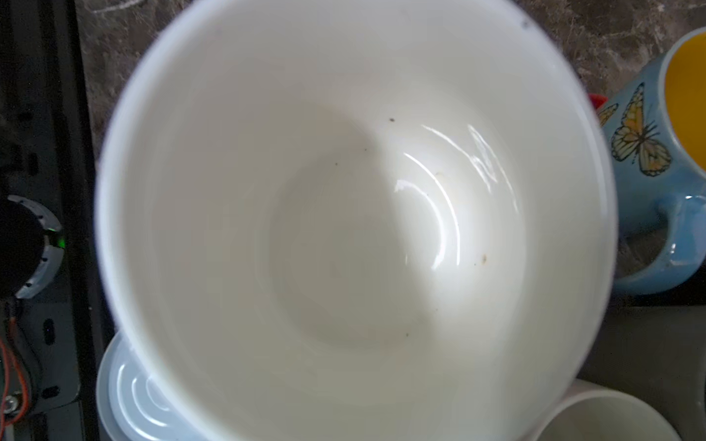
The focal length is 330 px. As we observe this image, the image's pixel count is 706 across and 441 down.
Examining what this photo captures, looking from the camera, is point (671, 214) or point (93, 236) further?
point (93, 236)

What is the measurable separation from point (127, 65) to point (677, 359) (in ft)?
1.307

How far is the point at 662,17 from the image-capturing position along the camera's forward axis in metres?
0.284

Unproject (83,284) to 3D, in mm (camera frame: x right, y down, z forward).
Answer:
(-183, 43, 253)

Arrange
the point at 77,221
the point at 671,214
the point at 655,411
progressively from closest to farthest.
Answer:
1. the point at 655,411
2. the point at 671,214
3. the point at 77,221

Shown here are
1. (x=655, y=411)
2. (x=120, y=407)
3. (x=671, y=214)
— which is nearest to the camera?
(x=655, y=411)

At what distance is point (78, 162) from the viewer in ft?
0.903

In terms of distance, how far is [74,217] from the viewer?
10.40 inches

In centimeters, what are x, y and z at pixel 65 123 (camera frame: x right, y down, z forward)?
(-21.3, -6.7, 28.2)

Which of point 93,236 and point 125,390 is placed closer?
point 125,390

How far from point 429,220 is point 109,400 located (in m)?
0.186

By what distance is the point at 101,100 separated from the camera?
0.288 meters

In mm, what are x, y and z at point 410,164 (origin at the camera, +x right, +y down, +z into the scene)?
(18, -16, 99)

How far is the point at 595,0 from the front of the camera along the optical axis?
0.291 meters

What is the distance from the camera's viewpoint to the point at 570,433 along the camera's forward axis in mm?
154

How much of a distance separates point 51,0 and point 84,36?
0.124ft

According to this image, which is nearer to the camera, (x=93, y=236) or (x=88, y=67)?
(x=93, y=236)

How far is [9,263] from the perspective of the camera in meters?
0.218

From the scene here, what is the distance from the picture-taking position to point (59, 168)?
0.875ft

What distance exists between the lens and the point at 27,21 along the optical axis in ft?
0.984

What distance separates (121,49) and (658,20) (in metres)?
0.471

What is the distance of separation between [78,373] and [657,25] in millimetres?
533

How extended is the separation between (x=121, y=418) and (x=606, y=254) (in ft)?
0.724
